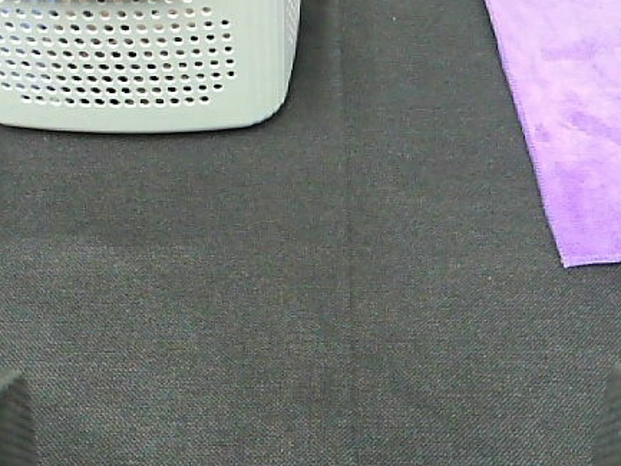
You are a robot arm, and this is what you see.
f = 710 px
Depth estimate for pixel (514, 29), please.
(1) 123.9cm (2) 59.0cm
(2)
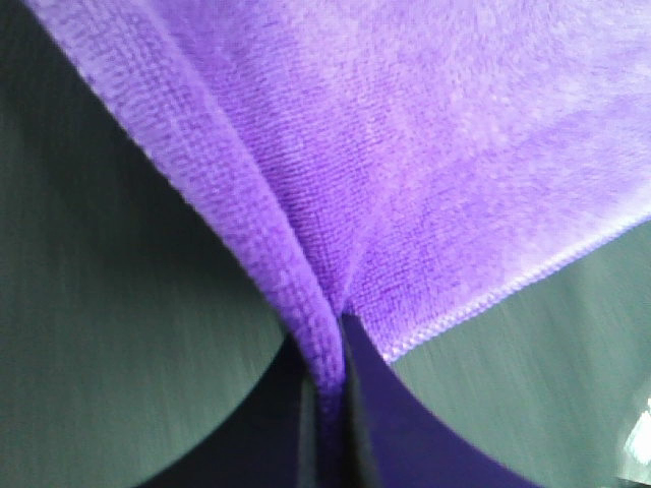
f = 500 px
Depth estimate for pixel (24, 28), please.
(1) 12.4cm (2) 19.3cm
(1)
